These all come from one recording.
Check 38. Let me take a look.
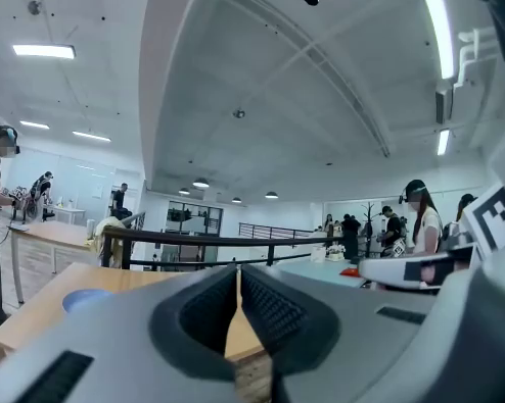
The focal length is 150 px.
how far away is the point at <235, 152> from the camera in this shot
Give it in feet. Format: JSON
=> {"value_ft": 15.4}
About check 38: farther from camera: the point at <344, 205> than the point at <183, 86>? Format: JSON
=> {"value": true}
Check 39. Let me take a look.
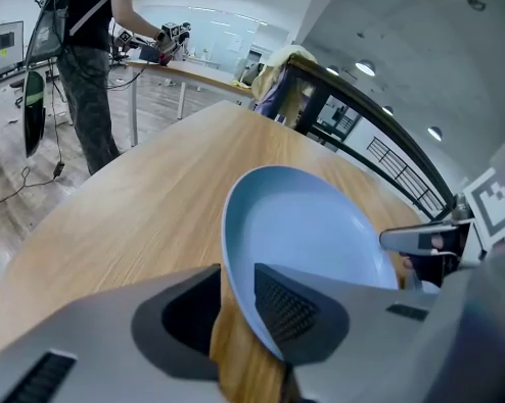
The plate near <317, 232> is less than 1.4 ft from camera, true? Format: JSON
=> {"value": true}
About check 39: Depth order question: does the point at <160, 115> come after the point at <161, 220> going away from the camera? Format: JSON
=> {"value": true}
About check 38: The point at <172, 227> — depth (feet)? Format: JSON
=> {"value_ft": 21.3}
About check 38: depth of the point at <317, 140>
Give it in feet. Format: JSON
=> {"value_ft": 12.5}
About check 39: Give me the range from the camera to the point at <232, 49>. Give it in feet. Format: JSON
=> {"value_ft": 9.8}
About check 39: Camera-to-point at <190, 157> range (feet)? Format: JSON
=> {"value_ft": 0.7}
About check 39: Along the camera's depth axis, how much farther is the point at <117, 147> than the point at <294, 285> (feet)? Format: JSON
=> {"value_ft": 3.3}
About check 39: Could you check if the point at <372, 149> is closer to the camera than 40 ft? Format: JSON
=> {"value": true}
